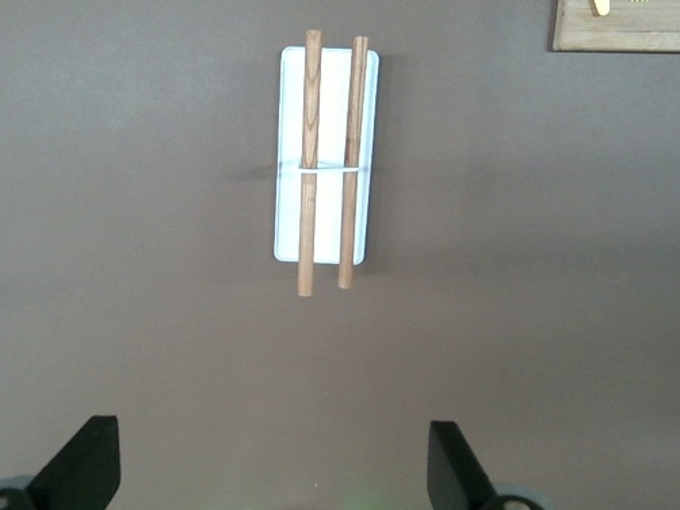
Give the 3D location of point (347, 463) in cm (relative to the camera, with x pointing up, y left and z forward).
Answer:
(-27.8, -0.9, 70.2)

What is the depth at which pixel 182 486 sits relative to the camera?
700 mm

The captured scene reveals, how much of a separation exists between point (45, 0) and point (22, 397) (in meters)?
0.484

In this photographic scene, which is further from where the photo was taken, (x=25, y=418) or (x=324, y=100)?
(x=25, y=418)

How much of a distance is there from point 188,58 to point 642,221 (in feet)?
1.820

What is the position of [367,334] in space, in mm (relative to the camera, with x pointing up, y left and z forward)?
(-99, -33, 657)

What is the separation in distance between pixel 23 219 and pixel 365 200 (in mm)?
404

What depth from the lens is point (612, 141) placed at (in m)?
0.611

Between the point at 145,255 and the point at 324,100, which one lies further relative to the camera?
the point at 145,255

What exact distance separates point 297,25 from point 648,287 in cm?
51.8

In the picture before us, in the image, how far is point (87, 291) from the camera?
624mm

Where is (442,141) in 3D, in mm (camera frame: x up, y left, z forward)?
(129, -115, 601)

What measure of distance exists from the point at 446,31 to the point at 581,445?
55.2 cm

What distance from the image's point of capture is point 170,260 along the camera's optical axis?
620mm

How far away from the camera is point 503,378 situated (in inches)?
26.77

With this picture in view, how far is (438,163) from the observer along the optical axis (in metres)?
0.607

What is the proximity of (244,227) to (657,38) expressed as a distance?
19.45 inches

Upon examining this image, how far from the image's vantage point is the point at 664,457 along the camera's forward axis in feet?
2.363

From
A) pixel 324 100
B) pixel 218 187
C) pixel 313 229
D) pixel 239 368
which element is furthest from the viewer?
pixel 239 368

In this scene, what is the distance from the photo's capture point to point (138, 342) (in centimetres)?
64.4

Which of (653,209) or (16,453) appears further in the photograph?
(16,453)

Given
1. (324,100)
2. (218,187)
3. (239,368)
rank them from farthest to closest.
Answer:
1. (239,368)
2. (218,187)
3. (324,100)

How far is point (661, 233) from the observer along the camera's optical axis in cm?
64.1
